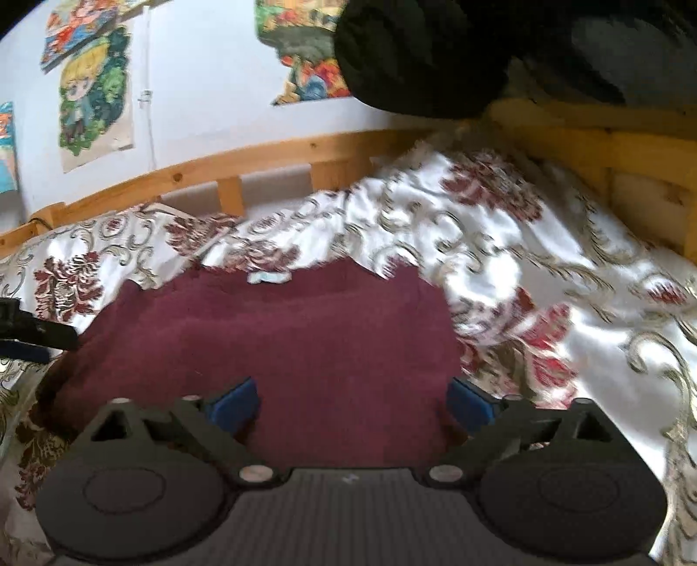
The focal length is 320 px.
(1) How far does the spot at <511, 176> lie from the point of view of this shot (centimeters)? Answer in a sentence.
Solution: The distance from the camera to the spot at <511, 176> is 37.9 cm.
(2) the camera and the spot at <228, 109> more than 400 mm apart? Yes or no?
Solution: Yes.
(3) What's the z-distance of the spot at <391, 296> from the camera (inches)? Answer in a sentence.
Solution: The z-distance from the camera to the spot at <391, 296> is 11.9 in.
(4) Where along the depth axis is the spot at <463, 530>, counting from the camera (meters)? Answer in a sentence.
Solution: Looking through the camera, the spot at <463, 530> is about 0.041 m away.
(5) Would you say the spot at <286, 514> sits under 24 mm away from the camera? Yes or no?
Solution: No.
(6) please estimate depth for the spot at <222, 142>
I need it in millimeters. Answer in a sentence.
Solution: The spot at <222, 142> appears at a camera distance of 604 mm.
